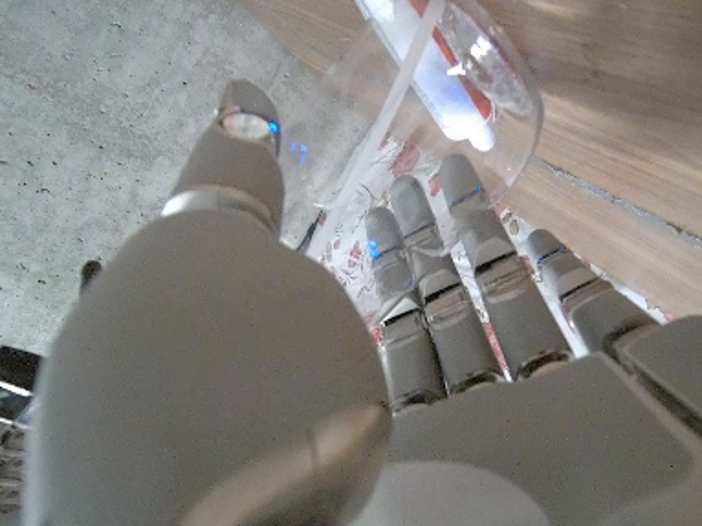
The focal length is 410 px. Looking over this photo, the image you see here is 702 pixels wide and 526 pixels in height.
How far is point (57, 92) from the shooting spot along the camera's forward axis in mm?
675

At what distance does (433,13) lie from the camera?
127 mm

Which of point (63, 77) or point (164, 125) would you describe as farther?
point (164, 125)

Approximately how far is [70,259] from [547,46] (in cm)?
84.8

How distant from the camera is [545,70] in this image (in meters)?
0.17

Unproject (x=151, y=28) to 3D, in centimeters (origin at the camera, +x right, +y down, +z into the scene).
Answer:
(-29.3, -32.3, 68.6)

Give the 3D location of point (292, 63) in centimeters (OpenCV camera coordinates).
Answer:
(-10.0, -33.7, 79.8)

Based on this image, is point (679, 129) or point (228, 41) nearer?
point (679, 129)

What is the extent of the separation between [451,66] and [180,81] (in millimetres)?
711

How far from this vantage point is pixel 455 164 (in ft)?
0.44

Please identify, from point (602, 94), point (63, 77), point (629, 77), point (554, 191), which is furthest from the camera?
point (63, 77)

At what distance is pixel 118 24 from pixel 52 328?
1.665 ft

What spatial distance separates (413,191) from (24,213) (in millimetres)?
794

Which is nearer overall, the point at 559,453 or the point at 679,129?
the point at 559,453

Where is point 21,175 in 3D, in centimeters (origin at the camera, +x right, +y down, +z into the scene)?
(-49.0, -11.9, 70.3)

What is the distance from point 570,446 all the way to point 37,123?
0.82m

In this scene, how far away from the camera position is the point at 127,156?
752 millimetres

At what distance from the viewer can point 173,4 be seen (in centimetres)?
68.5

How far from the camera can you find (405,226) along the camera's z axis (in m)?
0.14

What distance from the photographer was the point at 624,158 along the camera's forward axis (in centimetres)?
18.3

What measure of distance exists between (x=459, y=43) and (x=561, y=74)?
6.4 centimetres

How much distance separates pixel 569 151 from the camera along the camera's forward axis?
0.23 meters

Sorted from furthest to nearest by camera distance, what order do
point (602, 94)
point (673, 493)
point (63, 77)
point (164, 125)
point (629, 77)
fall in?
point (164, 125) > point (63, 77) > point (602, 94) > point (629, 77) > point (673, 493)
